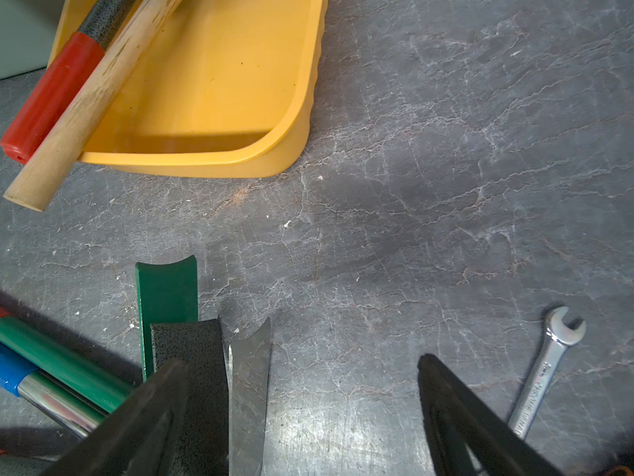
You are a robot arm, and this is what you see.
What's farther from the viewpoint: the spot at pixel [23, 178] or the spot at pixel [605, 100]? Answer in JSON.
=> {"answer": "spot at pixel [605, 100]"}
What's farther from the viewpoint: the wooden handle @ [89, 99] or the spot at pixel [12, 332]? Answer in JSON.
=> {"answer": "spot at pixel [12, 332]"}
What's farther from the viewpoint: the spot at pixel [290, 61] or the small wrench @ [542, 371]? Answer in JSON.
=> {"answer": "spot at pixel [290, 61]"}
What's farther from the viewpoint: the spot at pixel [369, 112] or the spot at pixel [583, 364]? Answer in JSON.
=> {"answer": "spot at pixel [369, 112]"}
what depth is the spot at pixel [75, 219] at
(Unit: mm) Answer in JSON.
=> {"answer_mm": 280}
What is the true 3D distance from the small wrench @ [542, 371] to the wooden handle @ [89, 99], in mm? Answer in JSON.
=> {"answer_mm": 367}
